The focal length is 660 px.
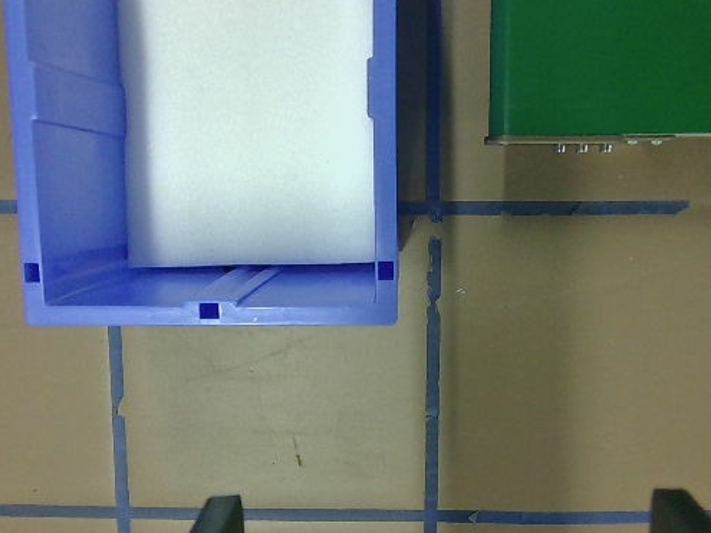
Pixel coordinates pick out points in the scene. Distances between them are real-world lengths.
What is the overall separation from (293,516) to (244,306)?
23.9 centimetres

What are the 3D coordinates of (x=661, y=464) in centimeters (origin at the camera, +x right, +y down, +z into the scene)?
(23.1, 15.0, 49.0)

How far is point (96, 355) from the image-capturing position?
1.695ft

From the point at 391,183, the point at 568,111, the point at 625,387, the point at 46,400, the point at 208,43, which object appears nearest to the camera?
the point at 391,183

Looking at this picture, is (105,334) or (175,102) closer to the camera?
(175,102)

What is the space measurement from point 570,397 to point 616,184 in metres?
0.160

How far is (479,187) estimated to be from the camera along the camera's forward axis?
1.562 feet

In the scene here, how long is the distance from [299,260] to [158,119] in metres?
0.133

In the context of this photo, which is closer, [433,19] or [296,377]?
[433,19]

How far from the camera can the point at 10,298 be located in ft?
1.696

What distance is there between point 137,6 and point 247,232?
0.164 metres

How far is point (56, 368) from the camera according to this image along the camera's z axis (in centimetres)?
52.1

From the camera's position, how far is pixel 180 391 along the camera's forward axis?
51.5 cm

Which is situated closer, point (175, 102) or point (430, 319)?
point (175, 102)

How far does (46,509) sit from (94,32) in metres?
0.365

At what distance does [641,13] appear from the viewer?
388 mm

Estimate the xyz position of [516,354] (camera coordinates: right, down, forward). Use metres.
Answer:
(0.120, 0.065, 0.489)

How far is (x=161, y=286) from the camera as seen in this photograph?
420 mm

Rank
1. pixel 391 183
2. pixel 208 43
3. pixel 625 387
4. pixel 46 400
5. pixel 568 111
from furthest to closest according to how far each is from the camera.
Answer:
pixel 46 400 → pixel 625 387 → pixel 208 43 → pixel 568 111 → pixel 391 183

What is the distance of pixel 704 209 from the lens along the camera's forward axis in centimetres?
46.4

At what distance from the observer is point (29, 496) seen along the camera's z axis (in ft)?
1.760

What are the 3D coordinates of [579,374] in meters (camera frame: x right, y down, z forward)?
(0.167, 0.080, 0.487)

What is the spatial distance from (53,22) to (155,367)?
9.92 inches
